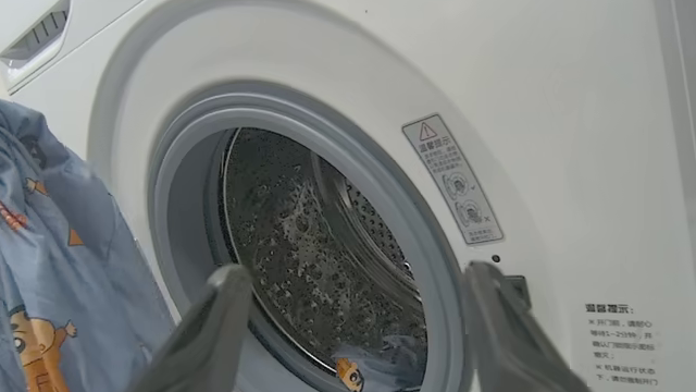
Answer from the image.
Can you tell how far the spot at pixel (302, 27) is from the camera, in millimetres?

Roughly 337 mm from the viewpoint.

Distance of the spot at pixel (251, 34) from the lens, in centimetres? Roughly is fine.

I'd estimate 36 cm.

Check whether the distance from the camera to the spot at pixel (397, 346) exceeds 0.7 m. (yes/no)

No

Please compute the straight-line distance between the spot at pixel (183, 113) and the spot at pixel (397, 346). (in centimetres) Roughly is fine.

Close to 30 cm.

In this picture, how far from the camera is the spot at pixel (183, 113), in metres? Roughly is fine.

About 0.43 m from the camera.

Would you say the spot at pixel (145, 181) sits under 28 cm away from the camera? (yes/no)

No

